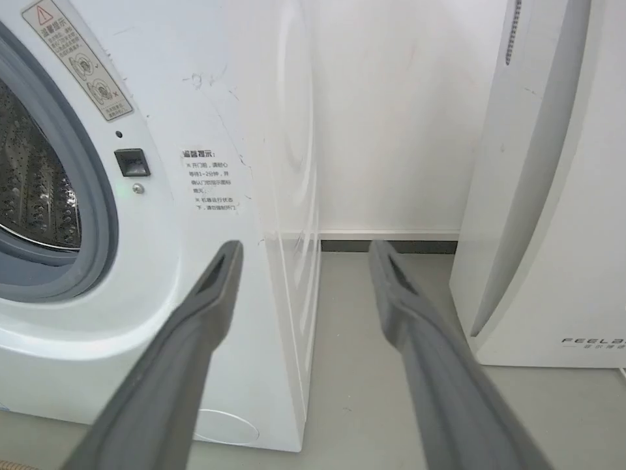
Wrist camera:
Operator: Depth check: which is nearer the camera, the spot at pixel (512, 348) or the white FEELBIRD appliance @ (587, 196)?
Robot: the white FEELBIRD appliance @ (587, 196)
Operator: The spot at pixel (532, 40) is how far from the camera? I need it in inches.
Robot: 15 inches
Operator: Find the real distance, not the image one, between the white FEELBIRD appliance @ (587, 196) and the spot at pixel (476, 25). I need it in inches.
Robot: 16 inches
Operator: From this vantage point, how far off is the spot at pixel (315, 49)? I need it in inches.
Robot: 25 inches
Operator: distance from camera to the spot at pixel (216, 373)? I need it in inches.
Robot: 15 inches
